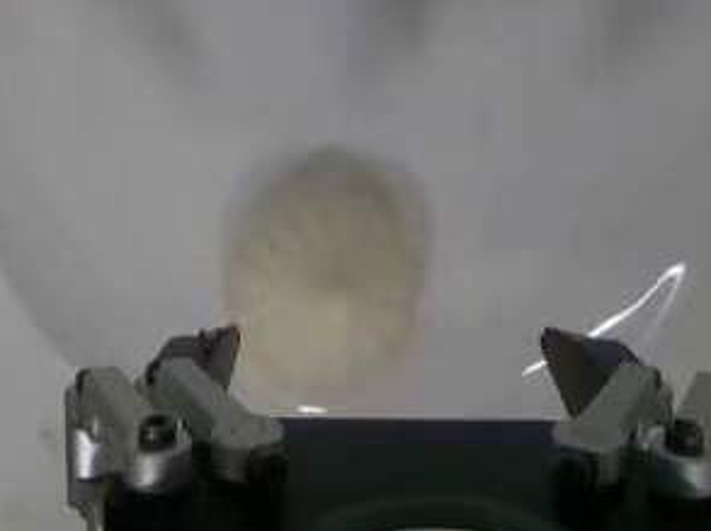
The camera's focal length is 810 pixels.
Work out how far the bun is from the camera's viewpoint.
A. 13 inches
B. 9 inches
A
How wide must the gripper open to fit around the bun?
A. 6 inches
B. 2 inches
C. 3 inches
C
